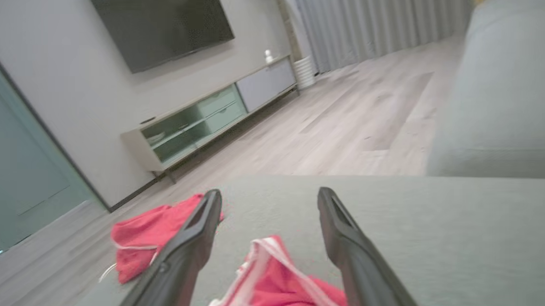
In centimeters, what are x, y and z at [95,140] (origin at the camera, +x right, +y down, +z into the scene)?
(-137.1, -9.6, 181.4)

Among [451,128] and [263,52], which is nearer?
[451,128]

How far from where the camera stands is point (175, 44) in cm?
219.7

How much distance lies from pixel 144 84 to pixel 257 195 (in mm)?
2076

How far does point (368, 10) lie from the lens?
319.7cm

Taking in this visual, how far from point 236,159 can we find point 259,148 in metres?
0.191

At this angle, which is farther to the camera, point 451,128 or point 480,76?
point 480,76

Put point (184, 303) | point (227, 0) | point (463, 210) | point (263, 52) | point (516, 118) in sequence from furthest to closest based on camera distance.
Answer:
point (263, 52) > point (227, 0) > point (516, 118) > point (463, 210) > point (184, 303)

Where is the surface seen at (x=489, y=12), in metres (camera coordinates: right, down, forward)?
(1.124, -0.728, 1.275)

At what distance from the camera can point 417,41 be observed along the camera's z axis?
3.031m

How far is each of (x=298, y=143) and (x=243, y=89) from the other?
1042 millimetres

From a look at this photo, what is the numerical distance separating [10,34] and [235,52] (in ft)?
6.056

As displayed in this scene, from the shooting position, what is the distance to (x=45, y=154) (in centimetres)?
216.6

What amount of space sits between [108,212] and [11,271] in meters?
0.791

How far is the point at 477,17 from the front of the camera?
54.46 inches

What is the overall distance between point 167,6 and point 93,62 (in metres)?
0.811

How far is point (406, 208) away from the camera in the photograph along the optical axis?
10.29 inches

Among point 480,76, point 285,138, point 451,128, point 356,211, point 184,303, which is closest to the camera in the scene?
point 184,303

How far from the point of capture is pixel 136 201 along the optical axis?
1.871 m

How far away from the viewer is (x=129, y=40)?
1.933 metres

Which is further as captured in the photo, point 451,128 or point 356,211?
point 451,128

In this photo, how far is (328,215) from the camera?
0.296 ft

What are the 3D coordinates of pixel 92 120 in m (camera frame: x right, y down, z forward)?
(-1.376, -0.247, 1.802)
